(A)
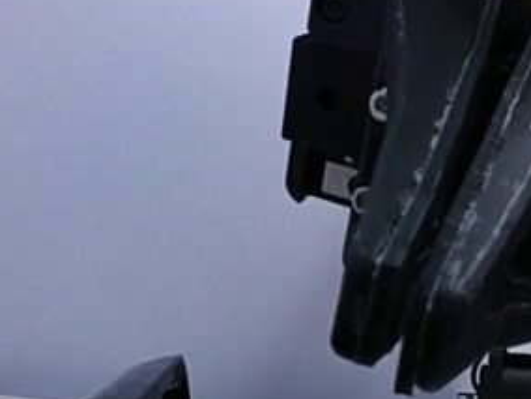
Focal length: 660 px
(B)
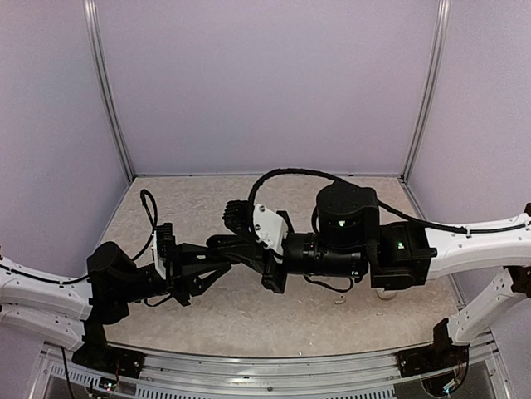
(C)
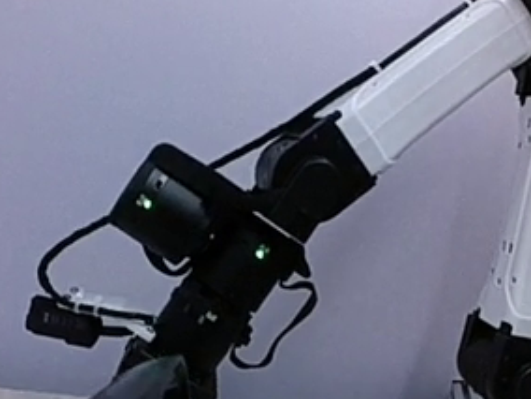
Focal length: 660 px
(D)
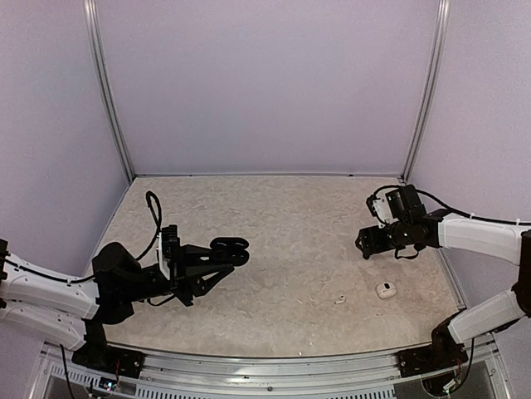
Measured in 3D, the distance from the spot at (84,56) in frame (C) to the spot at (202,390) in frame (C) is 50 centimetres.
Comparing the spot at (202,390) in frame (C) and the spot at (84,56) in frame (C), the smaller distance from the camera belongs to the spot at (202,390) in frame (C).
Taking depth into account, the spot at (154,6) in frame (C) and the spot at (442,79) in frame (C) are 43 centimetres apart.
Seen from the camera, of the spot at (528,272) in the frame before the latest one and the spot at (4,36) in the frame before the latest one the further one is the spot at (4,36) in the frame before the latest one.
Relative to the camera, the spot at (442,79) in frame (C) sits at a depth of 46 centimetres.
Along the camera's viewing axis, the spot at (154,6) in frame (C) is 77 centimetres out.
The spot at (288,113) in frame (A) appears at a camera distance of 16 centimetres.
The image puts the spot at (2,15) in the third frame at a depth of 81 centimetres.
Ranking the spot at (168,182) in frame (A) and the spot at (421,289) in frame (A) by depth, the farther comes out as the spot at (168,182) in frame (A).
